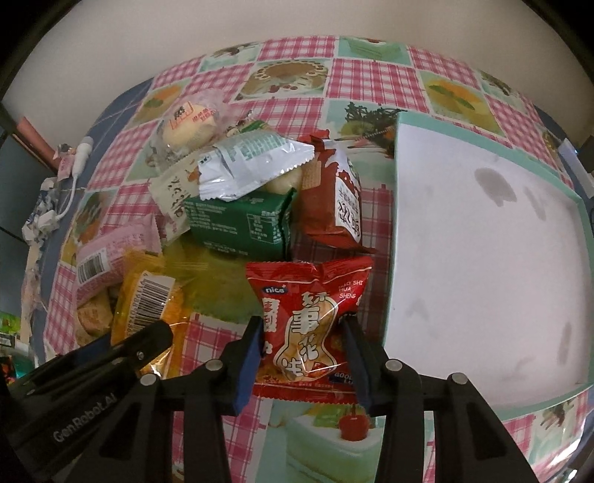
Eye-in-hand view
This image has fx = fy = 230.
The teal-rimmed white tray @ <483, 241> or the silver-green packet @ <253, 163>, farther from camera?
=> Looking at the teal-rimmed white tray @ <483, 241> and the silver-green packet @ <253, 163>, the one further back is the teal-rimmed white tray.
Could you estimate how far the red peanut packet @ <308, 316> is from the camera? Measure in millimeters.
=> In camera coordinates, the red peanut packet @ <308, 316> has a depth of 108 mm.
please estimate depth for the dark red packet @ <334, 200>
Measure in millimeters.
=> The picture puts the dark red packet @ <334, 200> at a depth of 116 mm.
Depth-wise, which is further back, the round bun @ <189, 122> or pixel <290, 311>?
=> Between pixel <290, 311> and the round bun @ <189, 122>, the one that lies farther from the camera is the round bun @ <189, 122>.
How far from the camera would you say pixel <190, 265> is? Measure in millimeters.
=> The depth of pixel <190, 265> is 164 mm.
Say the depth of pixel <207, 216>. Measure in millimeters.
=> The range from the camera to pixel <207, 216> is 132 mm.
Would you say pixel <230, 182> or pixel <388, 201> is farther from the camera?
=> Of the pair pixel <230, 182> and pixel <388, 201>, the one farther out is pixel <388, 201>.
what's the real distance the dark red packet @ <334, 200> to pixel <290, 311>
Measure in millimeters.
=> Straight-line distance, the dark red packet @ <334, 200> to pixel <290, 311>: 61 mm.
